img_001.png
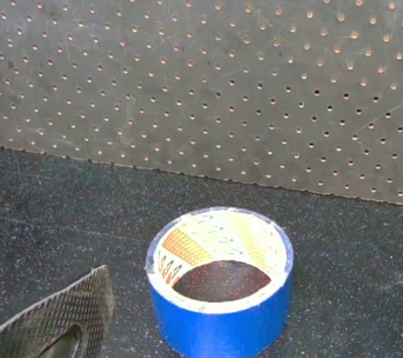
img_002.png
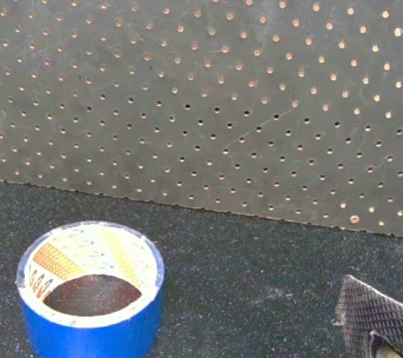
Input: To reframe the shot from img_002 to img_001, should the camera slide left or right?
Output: left
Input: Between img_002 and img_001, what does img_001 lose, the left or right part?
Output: right
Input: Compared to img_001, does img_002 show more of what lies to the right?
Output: yes
